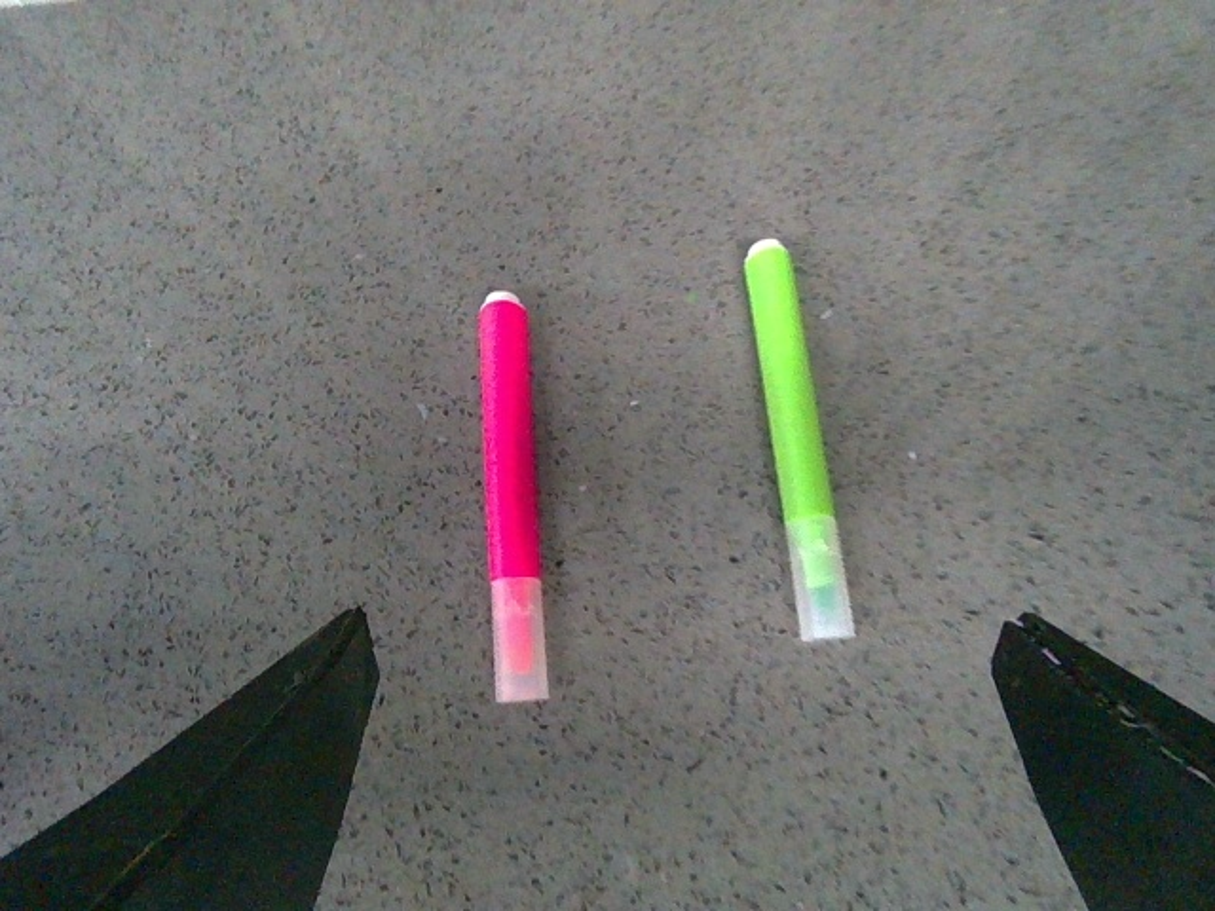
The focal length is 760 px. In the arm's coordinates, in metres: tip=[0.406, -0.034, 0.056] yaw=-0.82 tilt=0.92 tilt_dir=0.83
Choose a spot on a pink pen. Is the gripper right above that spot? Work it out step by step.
Pink pen: pixel (513, 513)
Spot straight below the gripper: (675, 709)
Error right in the picture ≈ -0.048 m
Error up in the picture ≈ 0.056 m
Picture right, in the arm's axes = (cos(yaw), sin(yaw)) = (cos(-0.82), sin(-0.82)) = (0.682, -0.731)
Picture up, in the arm's axes = (-sin(yaw), cos(yaw)) = (0.731, 0.682)
Move = error right × picture right + error up × picture up = -0.048 × (0.682, -0.731) + 0.056 × (0.731, 0.682) = (0.008, 0.073) m
Goal = tip + move = (0.406, -0.034) + (0.008, 0.073) = (0.414, 0.039) m
Distance to move = √(0.008² + 0.073²) = 0.073 m
Lined up (within 0.02 m)? 0.073 ≥ 0.02, so no
